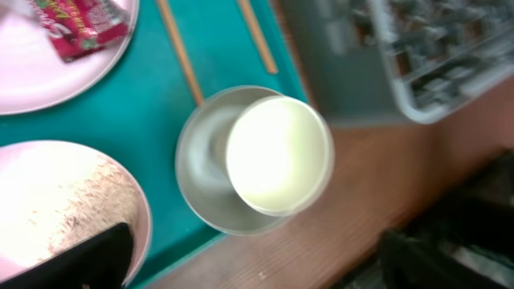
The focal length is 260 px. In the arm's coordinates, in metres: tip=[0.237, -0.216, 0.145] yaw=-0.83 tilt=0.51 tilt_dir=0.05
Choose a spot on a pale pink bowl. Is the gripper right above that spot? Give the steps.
Pale pink bowl: at (14, 151)
Spot straight below the gripper: (203, 173)
Offset right in the picture ≈ -0.120 m
Offset up in the picture ≈ 0.024 m
Picture right, in the arm's axes = (cos(yaw), sin(yaw)) = (cos(-0.83), sin(-0.83)) = (0.675, -0.738)
Picture up, in the arm's axes = (-sin(yaw), cos(yaw)) = (0.738, 0.675)
Move = offset right · picture right + offset up · picture up = -0.120 · (0.675, -0.738) + 0.024 · (0.738, 0.675) = (-0.063, 0.105) m
Goal = tip + move = (0.237, -0.216) + (-0.063, 0.105) = (0.174, -0.111) m
Distance to move = √((-0.063)² + 0.105²) = 0.122 m
Lined up (within 0.02 m)? 0.122 ≥ 0.02, so no
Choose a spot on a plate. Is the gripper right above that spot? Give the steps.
Plate: at (42, 81)
Spot straight below the gripper: (203, 173)
Offset right in the picture ≈ -0.116 m
Offset up in the picture ≈ 0.073 m
Picture right, in the arm's axes = (cos(yaw), sin(yaw)) = (cos(-0.83), sin(-0.83)) = (0.675, -0.738)
Picture up, in the arm's axes = (-sin(yaw), cos(yaw)) = (0.738, 0.675)
Move = offset right · picture right + offset up · picture up = -0.116 · (0.675, -0.738) + 0.073 · (0.738, 0.675) = (-0.024, 0.135) m
Goal = tip + move = (0.237, -0.216) + (-0.024, 0.135) = (0.213, -0.081) m
Distance to move = √((-0.024)² + 0.135²) = 0.137 m
Lined up (within 0.02 m)? 0.137 ≥ 0.02, so no
